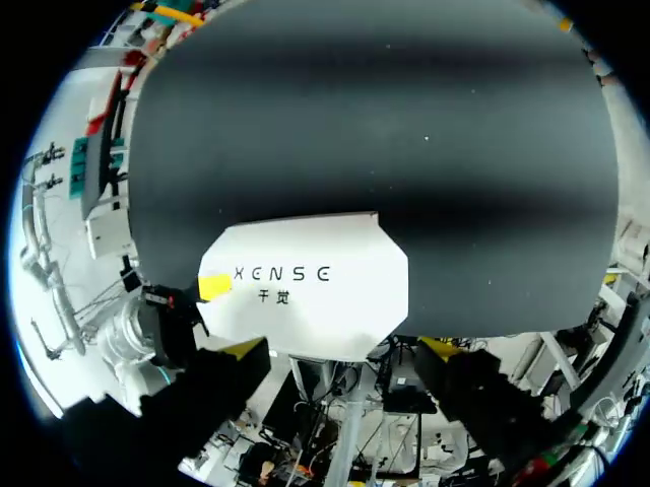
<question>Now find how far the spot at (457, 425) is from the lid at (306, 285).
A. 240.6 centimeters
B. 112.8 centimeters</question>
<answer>A.</answer>
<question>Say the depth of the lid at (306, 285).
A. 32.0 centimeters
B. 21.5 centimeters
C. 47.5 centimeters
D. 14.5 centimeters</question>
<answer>B.</answer>
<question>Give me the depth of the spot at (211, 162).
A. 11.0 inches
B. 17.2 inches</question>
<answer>A.</answer>
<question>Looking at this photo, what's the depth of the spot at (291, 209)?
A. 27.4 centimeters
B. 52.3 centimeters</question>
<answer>A.</answer>
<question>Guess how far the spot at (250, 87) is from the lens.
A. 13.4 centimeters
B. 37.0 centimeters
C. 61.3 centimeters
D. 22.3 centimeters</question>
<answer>D.</answer>
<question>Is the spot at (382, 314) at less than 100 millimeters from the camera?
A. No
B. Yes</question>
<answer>A.</answer>
